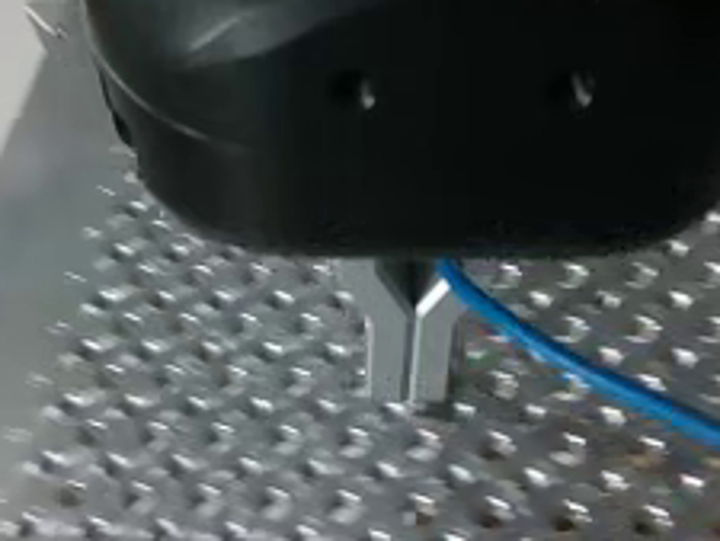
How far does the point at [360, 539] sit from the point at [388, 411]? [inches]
1.6 inches
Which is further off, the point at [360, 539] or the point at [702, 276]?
The point at [702, 276]
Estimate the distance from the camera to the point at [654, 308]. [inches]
11.3 inches
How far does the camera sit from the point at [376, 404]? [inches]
11.1 inches
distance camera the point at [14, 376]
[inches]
12.1 inches
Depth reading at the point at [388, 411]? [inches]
11.1 inches
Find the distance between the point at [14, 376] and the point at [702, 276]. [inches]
8.5 inches
